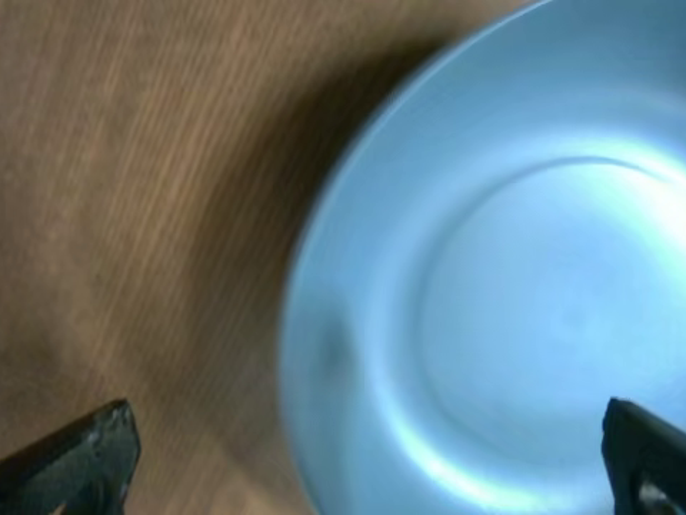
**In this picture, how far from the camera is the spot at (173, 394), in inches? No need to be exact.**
7 inches

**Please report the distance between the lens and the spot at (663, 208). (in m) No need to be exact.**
0.17 meters

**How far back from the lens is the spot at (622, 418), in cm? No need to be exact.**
8 centimeters

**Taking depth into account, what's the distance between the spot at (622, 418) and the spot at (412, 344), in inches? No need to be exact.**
4 inches

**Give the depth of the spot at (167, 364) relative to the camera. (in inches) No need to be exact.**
7 inches

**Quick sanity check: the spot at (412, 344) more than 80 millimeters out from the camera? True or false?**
true

